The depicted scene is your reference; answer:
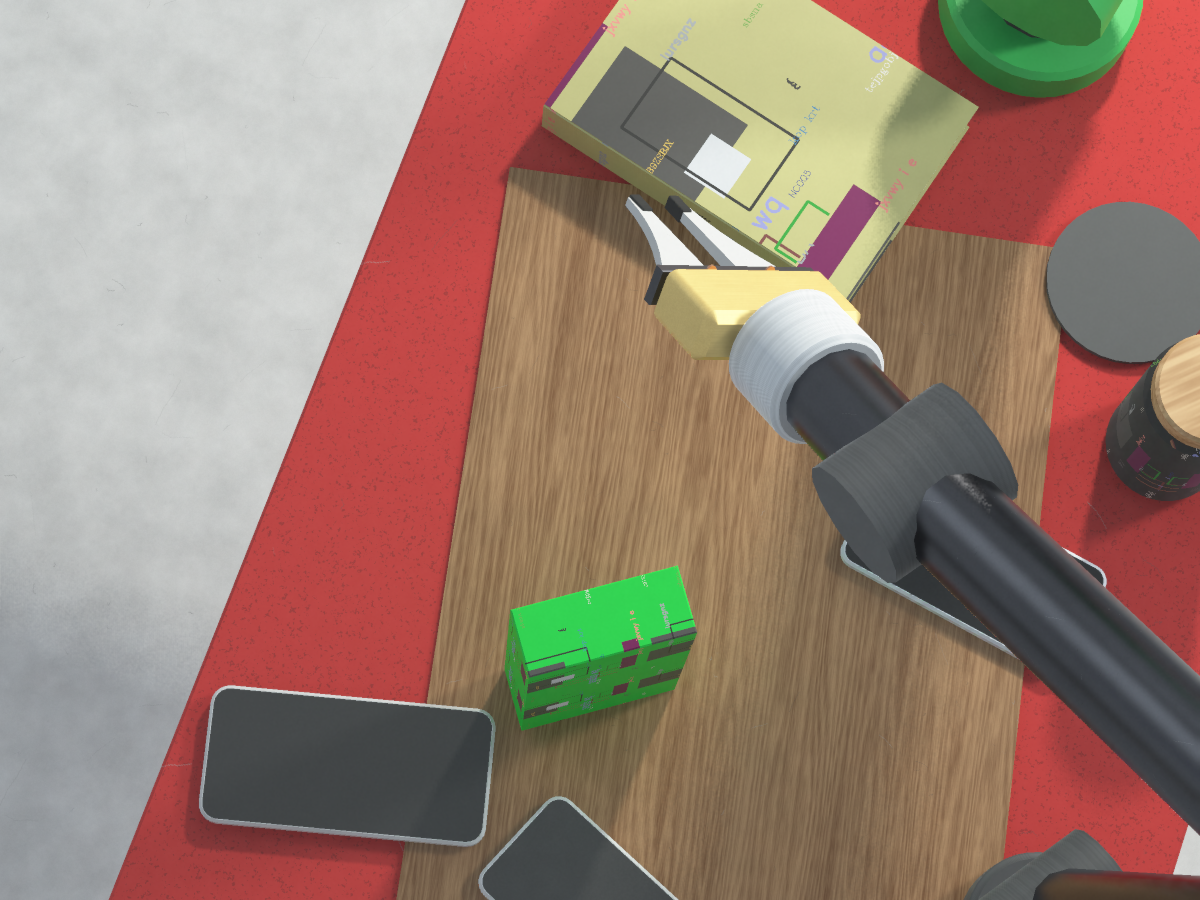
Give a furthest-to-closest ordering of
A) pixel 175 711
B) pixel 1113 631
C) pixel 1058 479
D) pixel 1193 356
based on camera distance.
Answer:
pixel 175 711 → pixel 1058 479 → pixel 1193 356 → pixel 1113 631

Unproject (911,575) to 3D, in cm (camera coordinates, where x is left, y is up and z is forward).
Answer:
(-17.7, -7.1, 181.4)

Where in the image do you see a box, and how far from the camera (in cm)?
(598, 647), 162.9 cm

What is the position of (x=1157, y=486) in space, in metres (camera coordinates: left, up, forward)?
(-0.315, -0.021, 1.809)

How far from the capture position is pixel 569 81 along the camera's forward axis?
184.8 centimetres

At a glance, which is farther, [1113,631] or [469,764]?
[469,764]

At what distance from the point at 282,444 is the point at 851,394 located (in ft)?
4.415

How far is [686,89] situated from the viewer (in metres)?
1.850

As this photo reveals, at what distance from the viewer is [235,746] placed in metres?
1.772

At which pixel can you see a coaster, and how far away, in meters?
(1125,281), 1.867 meters

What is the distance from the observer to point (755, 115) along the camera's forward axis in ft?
6.064

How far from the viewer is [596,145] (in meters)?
1.849

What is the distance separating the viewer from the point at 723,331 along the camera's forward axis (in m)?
1.439

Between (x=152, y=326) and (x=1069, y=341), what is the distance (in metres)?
1.069

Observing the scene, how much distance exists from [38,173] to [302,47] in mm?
252

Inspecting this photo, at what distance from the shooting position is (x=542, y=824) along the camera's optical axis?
1770 millimetres

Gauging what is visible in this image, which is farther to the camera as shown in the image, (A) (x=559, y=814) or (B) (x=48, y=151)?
(B) (x=48, y=151)

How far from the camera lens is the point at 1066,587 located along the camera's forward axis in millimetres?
1315

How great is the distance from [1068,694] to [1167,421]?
0.447 metres
